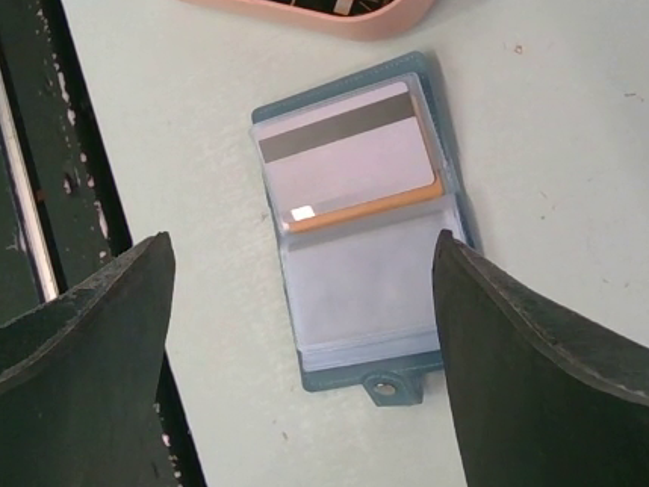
<question>Along the image's horizontal axis, which side of the striped card @ <350, 155> do the jaws fall on?</question>
<answer>Left</answer>
<question>Would a straight-line move of 10 cm from the gripper's fingertips be too short to reach the blue card holder @ <372, 313>?</question>
<answer>Yes</answer>
<question>Starting at the blue card holder @ <372, 313> in the picture, would you move down or up to reach the striped card @ <350, 155>?</question>
<answer>Up</answer>
<question>Does a 7.1 cm forward stroke of the gripper carry the fingertips past the striped card @ <350, 155>?</question>
<answer>No</answer>
